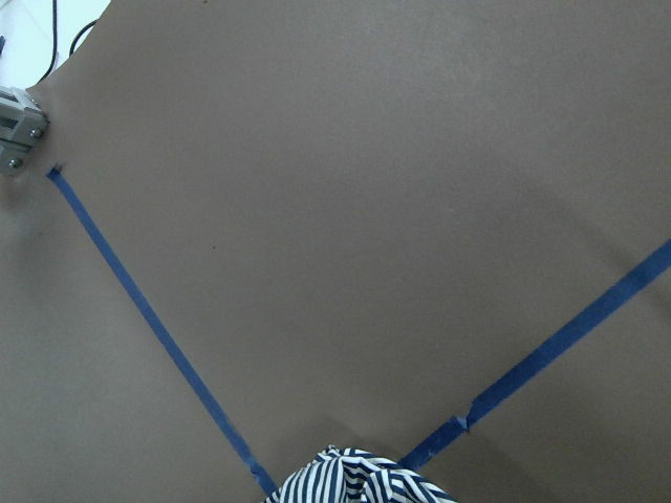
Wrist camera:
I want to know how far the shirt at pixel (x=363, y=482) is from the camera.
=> 25.1 cm
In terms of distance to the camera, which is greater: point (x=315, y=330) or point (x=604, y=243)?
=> point (x=315, y=330)
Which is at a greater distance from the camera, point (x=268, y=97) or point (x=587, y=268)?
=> point (x=268, y=97)
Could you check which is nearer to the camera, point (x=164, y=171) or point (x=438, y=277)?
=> point (x=438, y=277)
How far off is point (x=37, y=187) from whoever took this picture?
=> 40.7 cm
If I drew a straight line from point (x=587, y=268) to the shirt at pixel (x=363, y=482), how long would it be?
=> 16.0 cm
